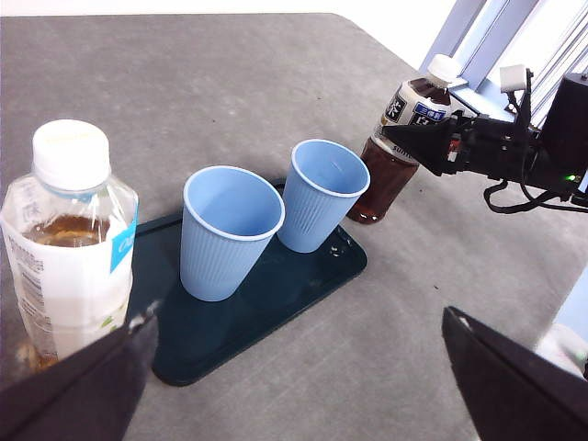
If I'm looking through this camera, how far away is the bottle @ (385, 171)?
Options: 19 in | 12 in

19 in

What's the distance between the surface at (320, 346) and the bottle @ (385, 171)?
Options: 9 in | 17 in

9 in

Is it the surface at (7, 146) or the surface at (140, 352) that's closer to the camera?
Options: the surface at (140, 352) | the surface at (7, 146)

the surface at (140, 352)

Distance of the surface at (417, 380) from the lens?
Options: 17 in | 9 in

17 in

